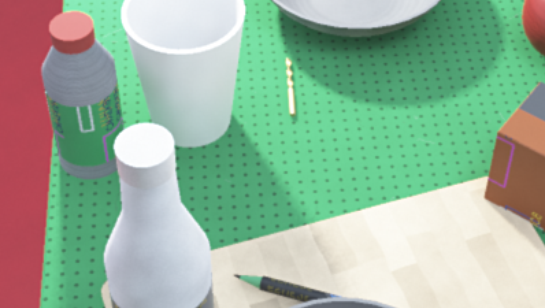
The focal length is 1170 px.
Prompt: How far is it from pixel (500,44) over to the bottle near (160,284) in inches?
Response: 18.0

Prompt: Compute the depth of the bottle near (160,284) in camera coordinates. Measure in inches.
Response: 25.4

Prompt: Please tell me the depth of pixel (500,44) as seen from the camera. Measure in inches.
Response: 38.8

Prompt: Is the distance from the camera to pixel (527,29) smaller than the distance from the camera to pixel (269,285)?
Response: no

